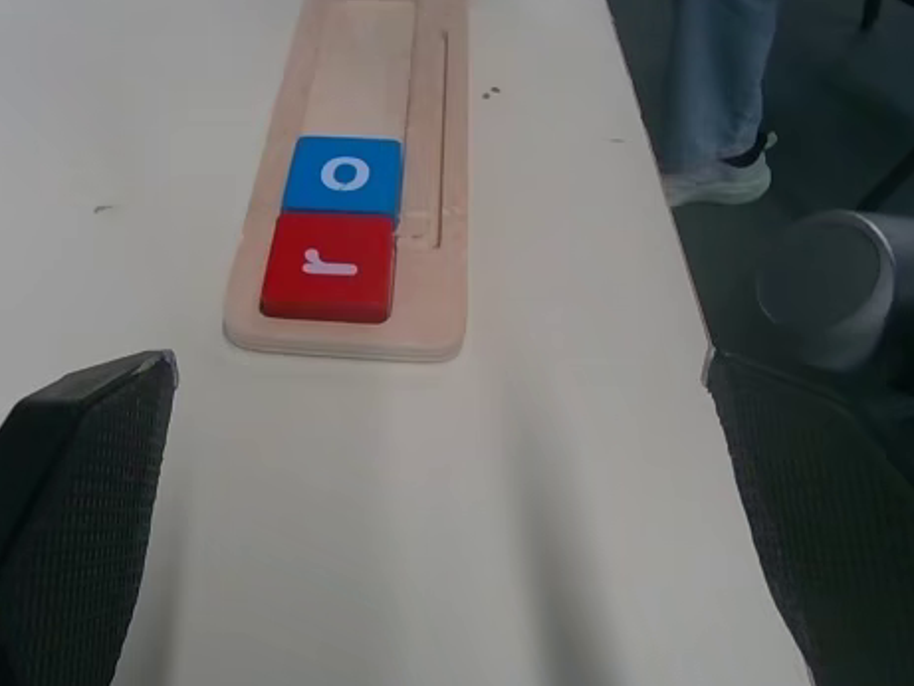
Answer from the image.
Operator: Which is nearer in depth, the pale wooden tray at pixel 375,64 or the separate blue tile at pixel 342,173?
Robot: separate blue tile
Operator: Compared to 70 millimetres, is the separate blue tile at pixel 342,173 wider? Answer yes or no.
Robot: no
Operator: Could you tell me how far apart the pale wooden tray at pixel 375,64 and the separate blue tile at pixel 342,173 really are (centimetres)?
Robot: 6.7
